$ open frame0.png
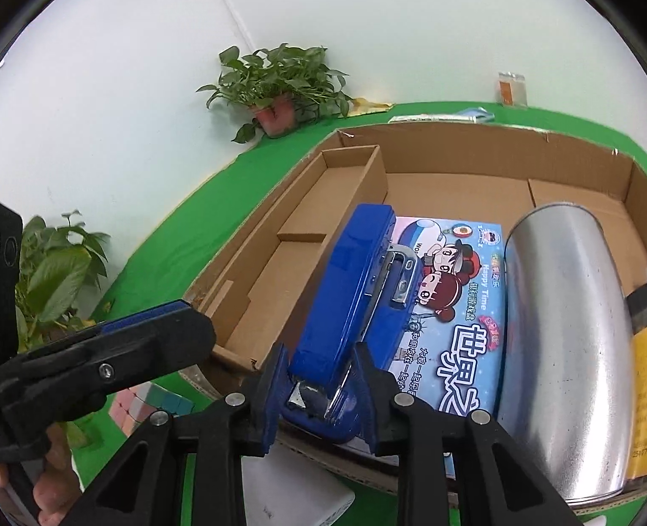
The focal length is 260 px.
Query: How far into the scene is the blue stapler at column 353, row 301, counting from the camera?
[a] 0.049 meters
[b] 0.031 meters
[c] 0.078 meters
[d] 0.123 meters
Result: d
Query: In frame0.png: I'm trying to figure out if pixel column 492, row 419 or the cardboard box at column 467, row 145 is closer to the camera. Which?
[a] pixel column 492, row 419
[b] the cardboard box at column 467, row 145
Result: a
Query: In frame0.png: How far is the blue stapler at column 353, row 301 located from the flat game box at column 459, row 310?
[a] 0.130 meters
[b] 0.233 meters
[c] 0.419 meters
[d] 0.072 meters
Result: d
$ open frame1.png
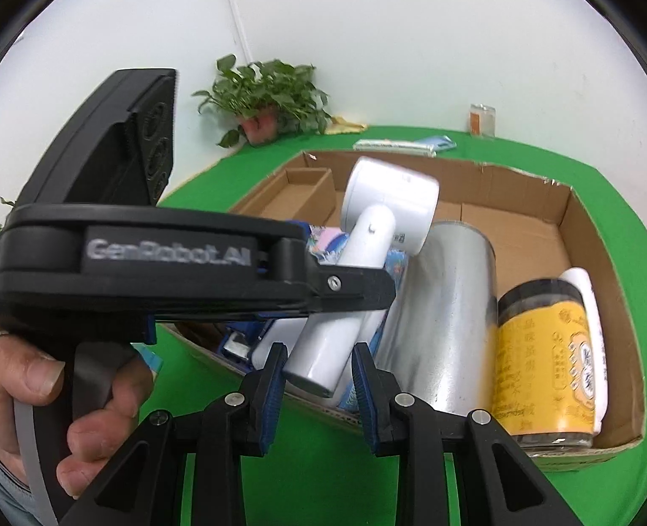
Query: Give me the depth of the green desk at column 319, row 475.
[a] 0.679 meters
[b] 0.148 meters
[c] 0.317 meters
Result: b
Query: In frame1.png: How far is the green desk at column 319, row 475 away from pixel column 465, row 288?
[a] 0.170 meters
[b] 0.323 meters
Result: a
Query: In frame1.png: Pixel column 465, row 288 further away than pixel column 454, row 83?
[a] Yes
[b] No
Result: b
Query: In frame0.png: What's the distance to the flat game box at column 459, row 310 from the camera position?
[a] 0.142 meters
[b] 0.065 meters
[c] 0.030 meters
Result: a
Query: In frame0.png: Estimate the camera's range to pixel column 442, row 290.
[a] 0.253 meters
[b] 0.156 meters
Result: b
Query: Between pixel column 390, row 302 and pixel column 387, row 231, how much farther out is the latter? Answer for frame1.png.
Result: 0.022 meters.
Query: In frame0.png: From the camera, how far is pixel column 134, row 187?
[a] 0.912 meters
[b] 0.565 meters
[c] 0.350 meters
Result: b
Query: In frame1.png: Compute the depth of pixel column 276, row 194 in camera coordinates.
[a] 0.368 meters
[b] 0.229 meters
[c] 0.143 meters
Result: a
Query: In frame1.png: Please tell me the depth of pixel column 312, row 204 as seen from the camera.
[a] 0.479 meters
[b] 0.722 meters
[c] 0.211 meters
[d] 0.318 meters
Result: d
